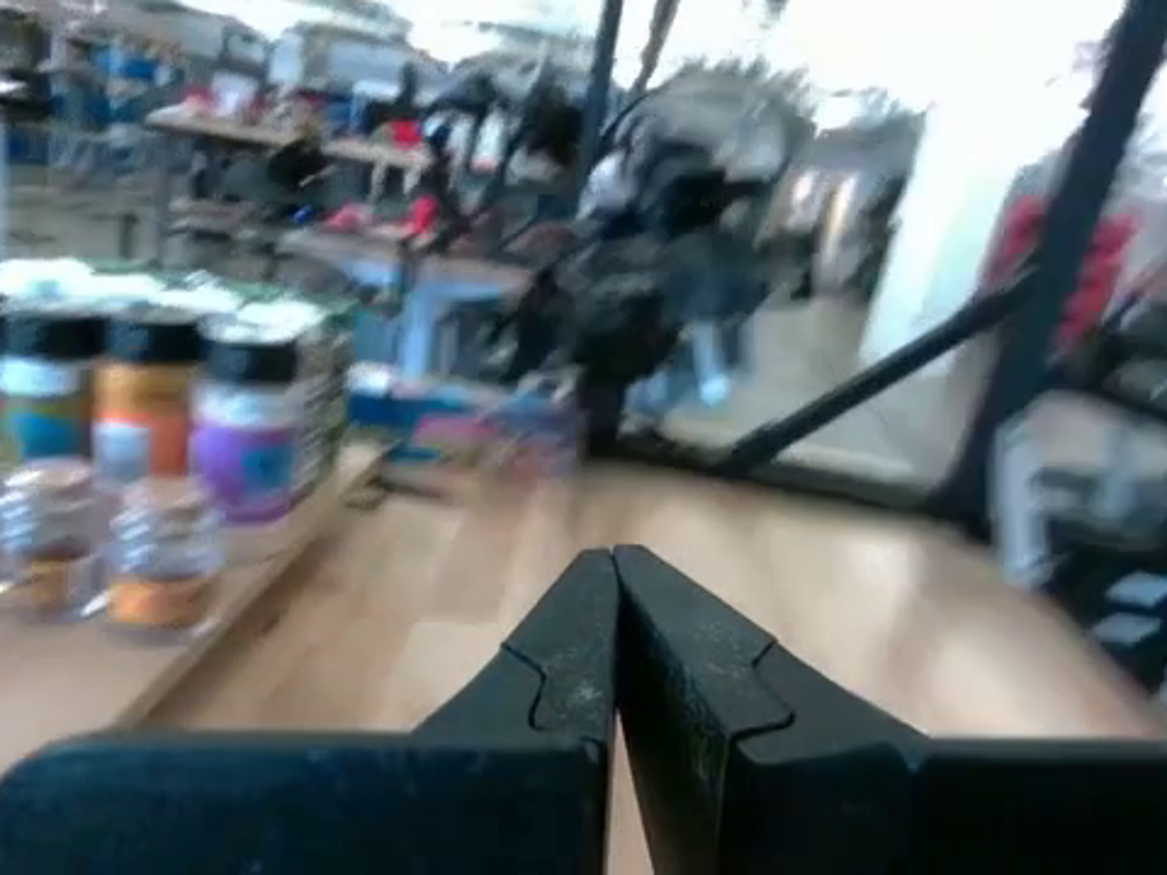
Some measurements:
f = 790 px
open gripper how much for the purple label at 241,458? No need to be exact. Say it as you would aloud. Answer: Four centimetres
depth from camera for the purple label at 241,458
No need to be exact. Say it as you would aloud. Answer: Thirty-six centimetres
